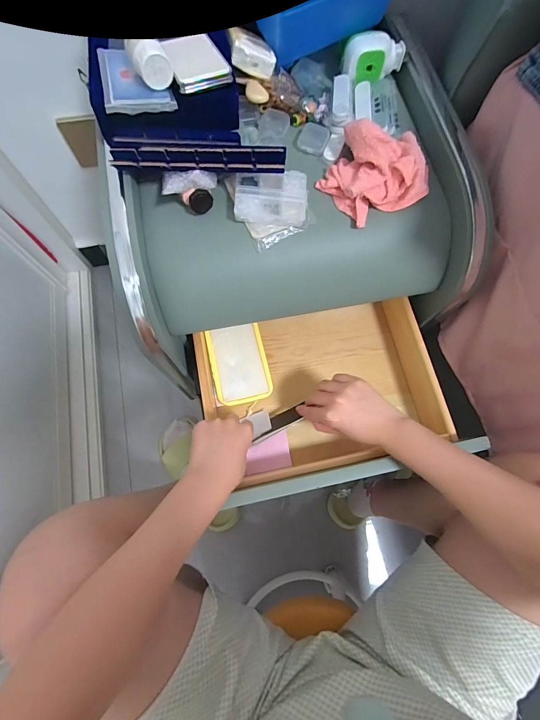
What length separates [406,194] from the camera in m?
0.383

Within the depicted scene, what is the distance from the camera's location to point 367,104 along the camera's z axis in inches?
16.47

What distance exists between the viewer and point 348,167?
15.37 inches

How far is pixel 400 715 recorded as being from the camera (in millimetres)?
266

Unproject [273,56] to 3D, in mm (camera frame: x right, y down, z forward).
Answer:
(4, -357, 386)

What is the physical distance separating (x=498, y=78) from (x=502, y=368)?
35.7 cm

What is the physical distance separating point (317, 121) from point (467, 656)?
644 millimetres

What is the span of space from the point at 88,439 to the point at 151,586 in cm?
55.2

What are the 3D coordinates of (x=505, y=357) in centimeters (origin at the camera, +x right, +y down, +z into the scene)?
(31.6, -0.4, 43.9)

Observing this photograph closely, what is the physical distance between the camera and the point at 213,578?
2.239ft

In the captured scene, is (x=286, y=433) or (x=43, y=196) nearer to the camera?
(x=286, y=433)

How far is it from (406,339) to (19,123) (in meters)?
0.737

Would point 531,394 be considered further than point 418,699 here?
Yes

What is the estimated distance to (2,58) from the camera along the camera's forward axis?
499 mm

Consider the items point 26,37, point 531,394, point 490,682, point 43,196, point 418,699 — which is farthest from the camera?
point 43,196

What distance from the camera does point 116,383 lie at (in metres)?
0.785

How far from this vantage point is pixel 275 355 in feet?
1.735

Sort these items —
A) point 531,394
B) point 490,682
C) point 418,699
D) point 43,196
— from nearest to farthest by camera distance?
1. point 418,699
2. point 490,682
3. point 531,394
4. point 43,196

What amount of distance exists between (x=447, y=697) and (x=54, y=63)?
104.4cm

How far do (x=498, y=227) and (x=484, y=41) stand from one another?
20.1 cm

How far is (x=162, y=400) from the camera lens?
0.797 metres

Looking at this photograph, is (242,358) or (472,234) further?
(242,358)

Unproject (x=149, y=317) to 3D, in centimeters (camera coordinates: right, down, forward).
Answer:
(-13.7, -4.8, 37.0)
